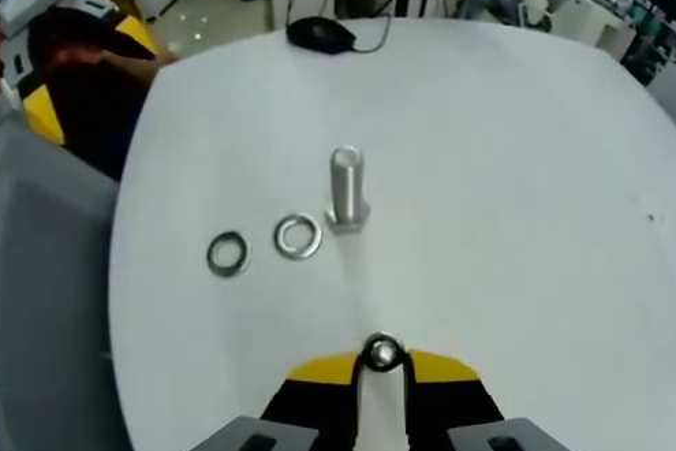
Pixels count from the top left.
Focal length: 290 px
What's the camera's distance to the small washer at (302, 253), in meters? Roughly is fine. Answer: 0.20 m
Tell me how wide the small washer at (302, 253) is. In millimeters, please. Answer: 35 mm
